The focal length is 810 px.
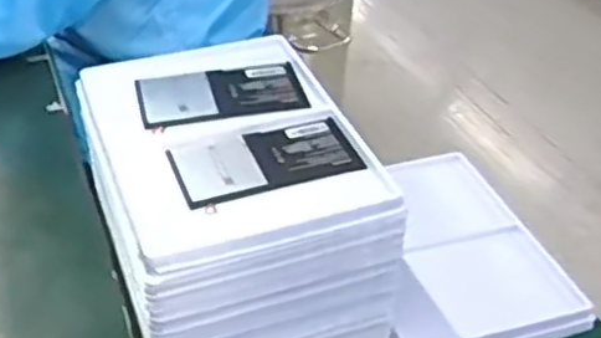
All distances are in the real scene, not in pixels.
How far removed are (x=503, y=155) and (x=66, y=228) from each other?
5.343 ft

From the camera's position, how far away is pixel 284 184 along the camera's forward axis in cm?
75.5

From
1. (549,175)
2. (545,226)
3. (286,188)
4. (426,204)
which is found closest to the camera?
(286,188)

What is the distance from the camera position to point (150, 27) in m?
0.971

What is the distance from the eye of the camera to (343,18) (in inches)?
65.87

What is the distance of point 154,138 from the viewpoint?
80.7 cm

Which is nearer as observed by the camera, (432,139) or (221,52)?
(221,52)

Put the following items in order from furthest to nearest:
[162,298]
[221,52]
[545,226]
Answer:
[545,226]
[221,52]
[162,298]

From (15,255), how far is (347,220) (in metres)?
0.278

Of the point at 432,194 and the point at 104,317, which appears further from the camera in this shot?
the point at 432,194

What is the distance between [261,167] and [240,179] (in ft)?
0.095

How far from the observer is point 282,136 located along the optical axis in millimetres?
813

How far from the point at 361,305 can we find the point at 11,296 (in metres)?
0.345

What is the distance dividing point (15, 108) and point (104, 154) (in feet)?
0.409

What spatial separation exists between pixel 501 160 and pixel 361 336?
1.377 metres

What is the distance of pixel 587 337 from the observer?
896mm

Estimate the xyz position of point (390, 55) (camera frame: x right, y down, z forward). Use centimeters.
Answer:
(26.7, -33.7, 240.4)

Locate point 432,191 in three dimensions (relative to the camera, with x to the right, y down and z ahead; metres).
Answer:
(0.177, 0.031, 1.079)

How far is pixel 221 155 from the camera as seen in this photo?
782 mm

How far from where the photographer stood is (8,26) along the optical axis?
2.772 feet

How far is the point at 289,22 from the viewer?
1.645m

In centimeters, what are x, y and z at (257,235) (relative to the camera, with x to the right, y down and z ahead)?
(-3.7, 5.7, 69.4)
